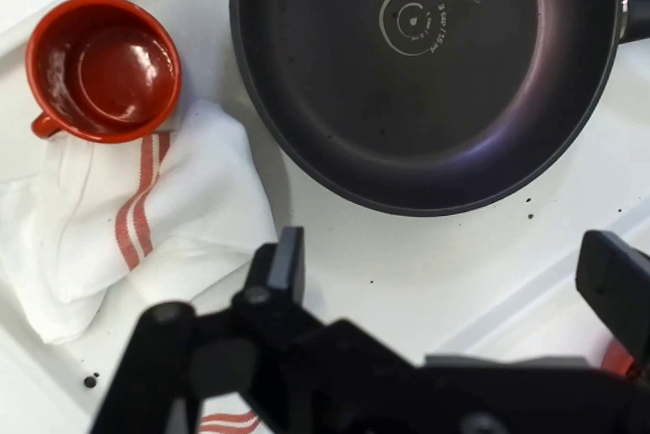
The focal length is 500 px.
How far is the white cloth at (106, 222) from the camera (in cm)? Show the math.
Actual size ≈ 20.5 cm
Opposite edges: (2, 257), (256, 173)
Size in the image = √((256 - 2)² + (257 - 173)²) = 268 px
Distance = focal length · actual size / size in the image = 500 · 20.5 / 268 = 38.2 cm
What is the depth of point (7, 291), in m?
0.40
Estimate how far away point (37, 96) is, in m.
0.30
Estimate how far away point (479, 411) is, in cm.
7.6
